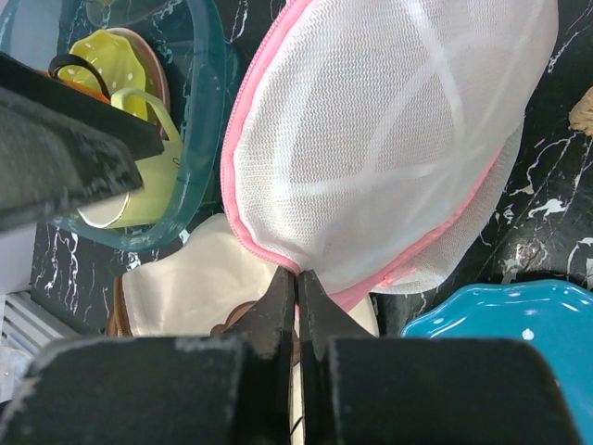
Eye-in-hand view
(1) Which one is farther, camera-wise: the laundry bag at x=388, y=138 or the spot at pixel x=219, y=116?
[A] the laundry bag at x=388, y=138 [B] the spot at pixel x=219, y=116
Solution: [B] the spot at pixel x=219, y=116
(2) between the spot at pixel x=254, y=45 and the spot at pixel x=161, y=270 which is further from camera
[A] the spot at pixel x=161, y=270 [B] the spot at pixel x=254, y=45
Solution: [B] the spot at pixel x=254, y=45
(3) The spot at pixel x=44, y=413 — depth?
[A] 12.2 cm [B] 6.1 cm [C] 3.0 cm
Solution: [C] 3.0 cm
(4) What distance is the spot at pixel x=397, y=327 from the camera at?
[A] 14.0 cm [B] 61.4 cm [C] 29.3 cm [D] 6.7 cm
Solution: [C] 29.3 cm
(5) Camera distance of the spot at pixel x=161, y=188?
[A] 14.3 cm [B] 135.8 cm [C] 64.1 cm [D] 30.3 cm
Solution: [D] 30.3 cm
